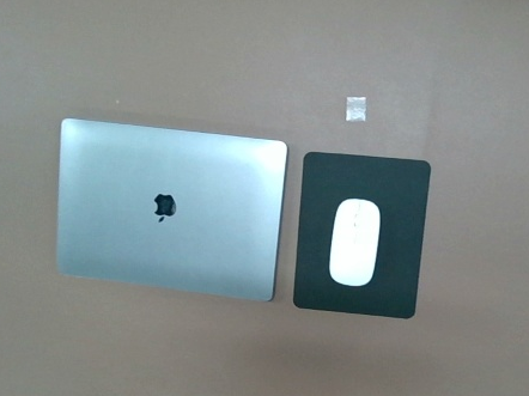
Operator: A vertical partition drawn in the image halfway between the mouse at pixel (354, 243) and the laptop at pixel (168, 208) splits the picture in two. Which part holds the laptop at pixel (168, 208): left or right?
Robot: Left.
Operator: With a horizontal ruler's zero at the left edge of the photo, which has the smaller reading, the laptop at pixel (168, 208) or the mouse at pixel (354, 243)?
Robot: The laptop.
